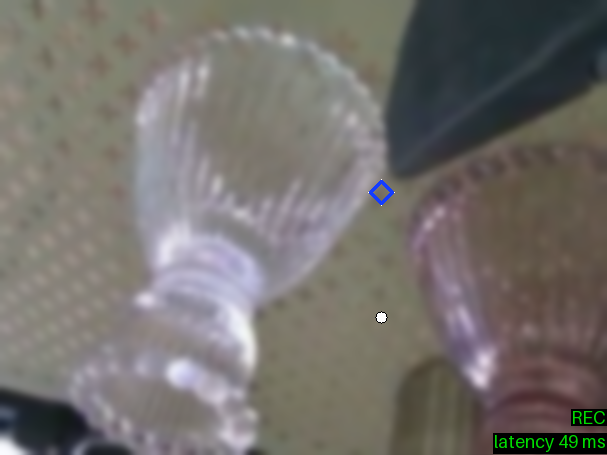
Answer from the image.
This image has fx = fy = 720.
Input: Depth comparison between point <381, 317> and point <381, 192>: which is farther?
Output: point <381, 317>
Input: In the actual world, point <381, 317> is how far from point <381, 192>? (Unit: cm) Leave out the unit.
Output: 5.5
